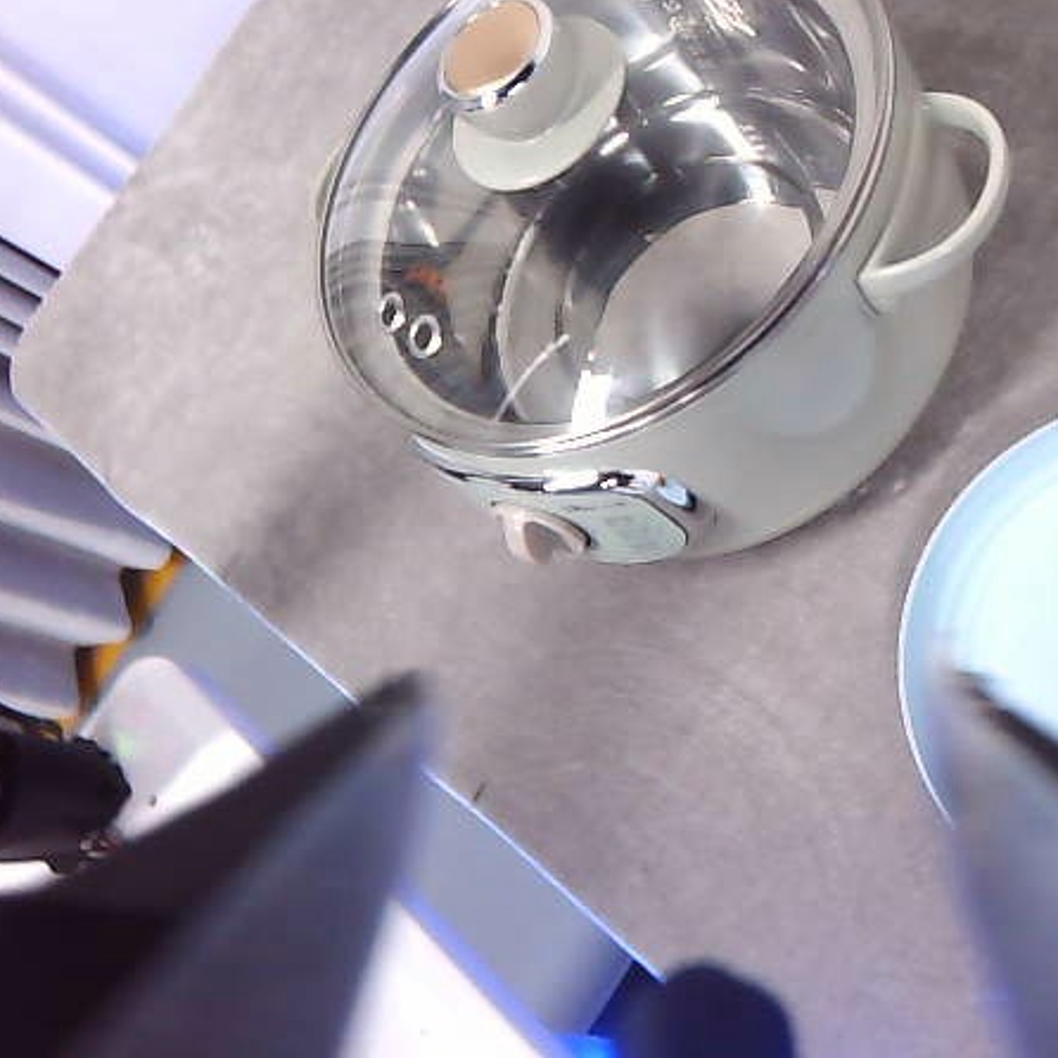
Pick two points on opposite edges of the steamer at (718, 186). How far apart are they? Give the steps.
Real span ~ 21.7 cm
Endpoints: (423, 452), (892, 30)
Apparent span = sqrt((892 - 423)**2 + (452 - 30)**2) = 631 px
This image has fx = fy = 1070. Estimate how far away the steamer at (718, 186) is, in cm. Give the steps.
Depth = focal length * real span / apparent span = 1070 * 21.7 / 631 = 36.8 cm
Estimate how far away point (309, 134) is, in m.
0.712
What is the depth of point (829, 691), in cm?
42.9
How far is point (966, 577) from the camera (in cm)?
40.8
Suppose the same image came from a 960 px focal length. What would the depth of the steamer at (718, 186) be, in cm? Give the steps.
Depth = focal length * real span / apparent span = 960 * 21.7 / 631 = 33.0 cm
